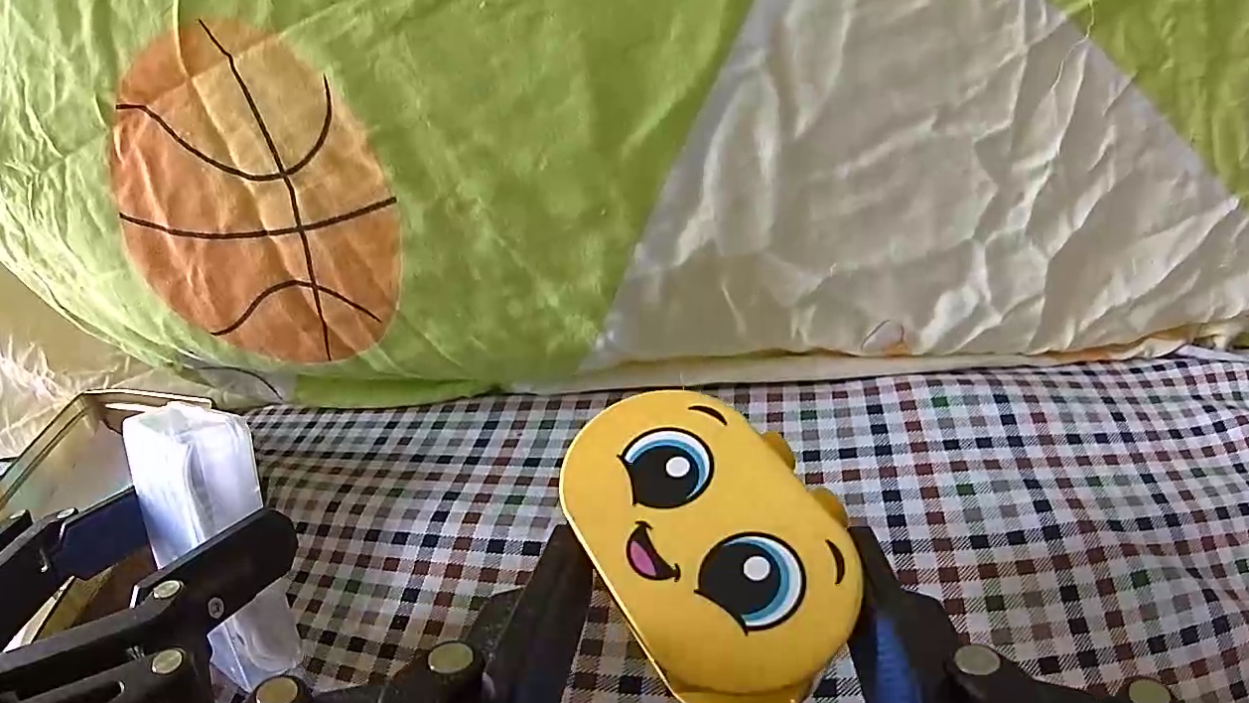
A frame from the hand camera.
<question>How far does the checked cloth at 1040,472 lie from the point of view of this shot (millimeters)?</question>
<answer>204mm</answer>
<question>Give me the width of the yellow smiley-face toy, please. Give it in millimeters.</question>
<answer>38mm</answer>
